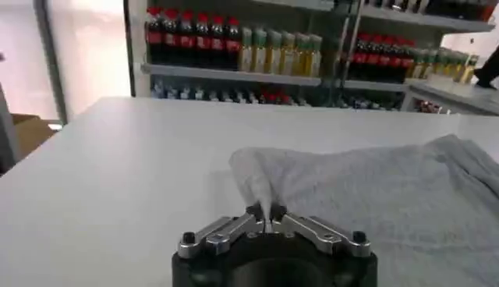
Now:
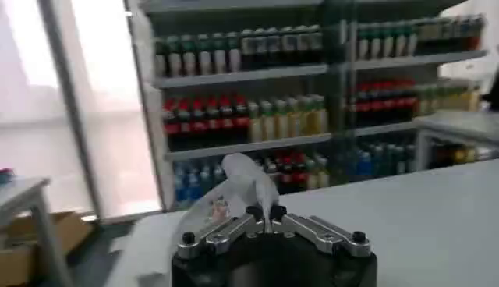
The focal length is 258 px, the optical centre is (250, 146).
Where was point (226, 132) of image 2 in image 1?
[214, 53]
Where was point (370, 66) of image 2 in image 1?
[377, 15]
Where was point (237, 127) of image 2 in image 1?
[226, 51]
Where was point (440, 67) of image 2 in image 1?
[444, 36]
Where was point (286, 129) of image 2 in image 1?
[277, 65]
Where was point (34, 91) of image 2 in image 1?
out of view
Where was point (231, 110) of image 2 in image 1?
[222, 30]
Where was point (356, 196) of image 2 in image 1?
[339, 117]
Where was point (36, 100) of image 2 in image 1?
out of view
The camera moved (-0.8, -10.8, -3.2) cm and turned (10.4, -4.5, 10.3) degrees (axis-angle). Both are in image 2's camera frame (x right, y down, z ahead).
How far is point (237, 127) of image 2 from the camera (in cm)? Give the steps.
Match in image 1: (226, 51)
Lens distortion: small
Without the rotation = (226, 51) rotated by (-10.4, 4.5, -10.3) degrees = (235, 105)
Parallax in y = 105 - 127 = -22 px
Pixels from centre = 105 - 146 = -41 px
Depth = (focal length * move down - pixels from centre * move ahead) / parallax = (258 * (-10.8) - (-41) * (-3.2)) / (-22) = (-2786.4 - 131.2) / (-22) = -2917.6 / (-22) = 132.6 cm
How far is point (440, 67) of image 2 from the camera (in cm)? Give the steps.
Match in image 1: (444, 36)
Lens distortion: small
Without the rotation = (444, 36) rotated by (-10.4, 4.5, -10.3) degrees = (443, 50)
Parallax in y = 50 - 67 = -17 px
Pixels from centre = 50 - 146 = -96 px
Depth = (focal length * move down - pixels from centre * move ahead) / parallax = (258 * (-10.8) - (-96) * (-3.2)) / (-17) = (-2786.4 - 307.2) / (-17) = -3093.6 / (-17) = 182.0 cm
